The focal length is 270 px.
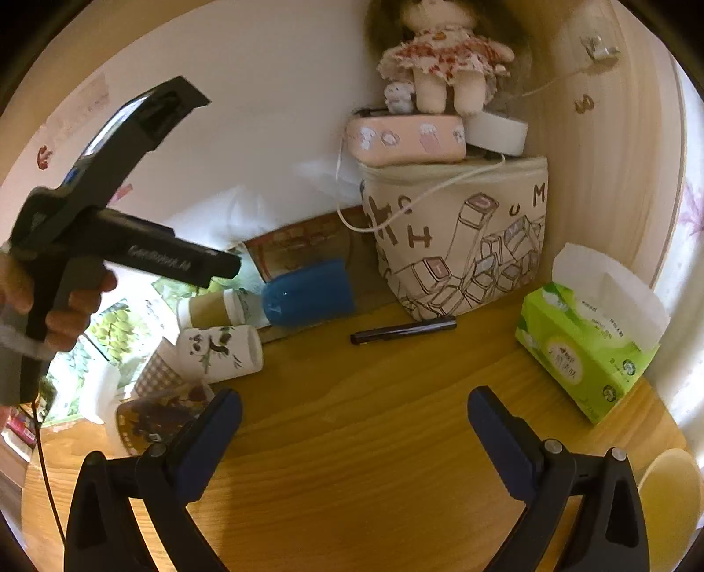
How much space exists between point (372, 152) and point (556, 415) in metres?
0.284

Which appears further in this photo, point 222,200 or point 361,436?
point 222,200

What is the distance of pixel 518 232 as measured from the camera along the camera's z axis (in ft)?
0.802

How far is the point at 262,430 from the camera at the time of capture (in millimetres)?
234

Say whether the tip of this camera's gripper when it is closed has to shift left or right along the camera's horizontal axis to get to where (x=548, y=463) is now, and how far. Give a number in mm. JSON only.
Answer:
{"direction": "right", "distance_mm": 57}

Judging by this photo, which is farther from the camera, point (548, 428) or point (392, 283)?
point (392, 283)

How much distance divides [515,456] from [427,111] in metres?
0.266

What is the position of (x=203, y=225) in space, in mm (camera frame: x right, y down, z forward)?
(-192, -107, 291)

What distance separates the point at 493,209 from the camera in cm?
21.8

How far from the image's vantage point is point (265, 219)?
1.029 ft

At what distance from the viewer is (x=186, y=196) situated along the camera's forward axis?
26.3cm

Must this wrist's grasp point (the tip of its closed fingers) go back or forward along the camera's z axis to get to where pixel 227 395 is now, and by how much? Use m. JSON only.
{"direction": "back", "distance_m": 0.032}

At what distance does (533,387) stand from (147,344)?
1.772ft

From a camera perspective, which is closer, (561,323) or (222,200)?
(561,323)

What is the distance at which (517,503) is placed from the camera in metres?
0.139

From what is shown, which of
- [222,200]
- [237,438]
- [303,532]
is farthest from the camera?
[222,200]

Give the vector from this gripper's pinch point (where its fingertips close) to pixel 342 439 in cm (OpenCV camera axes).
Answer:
(-1.3, 7.5, 8.7)

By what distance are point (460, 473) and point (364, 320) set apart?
200 millimetres

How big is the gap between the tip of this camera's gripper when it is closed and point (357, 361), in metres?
0.149

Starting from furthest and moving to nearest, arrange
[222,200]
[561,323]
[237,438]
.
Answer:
[222,200] > [237,438] > [561,323]

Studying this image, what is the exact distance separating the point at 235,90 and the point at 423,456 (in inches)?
16.05

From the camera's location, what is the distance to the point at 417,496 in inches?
6.54

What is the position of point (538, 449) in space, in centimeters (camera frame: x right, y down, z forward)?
(5.7, 4.4, 6.4)

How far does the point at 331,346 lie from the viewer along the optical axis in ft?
0.987

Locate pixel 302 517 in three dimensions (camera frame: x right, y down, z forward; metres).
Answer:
(-0.042, 0.163, 0.166)

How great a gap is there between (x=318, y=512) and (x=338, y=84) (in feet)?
1.384

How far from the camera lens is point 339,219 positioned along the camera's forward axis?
34.1 centimetres
